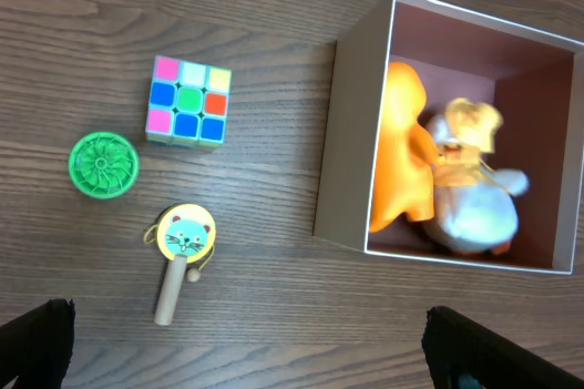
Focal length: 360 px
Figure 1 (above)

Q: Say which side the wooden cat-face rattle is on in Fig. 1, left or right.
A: Left
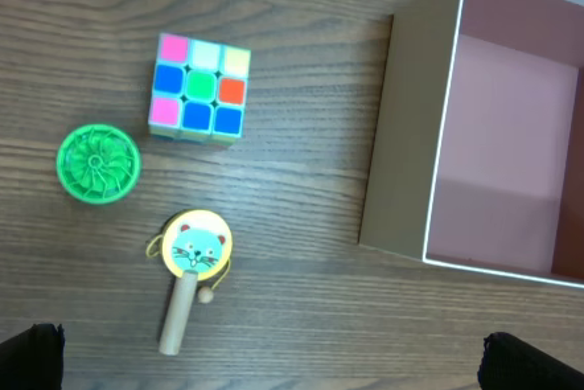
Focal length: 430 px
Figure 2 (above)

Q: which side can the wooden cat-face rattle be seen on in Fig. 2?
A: Left
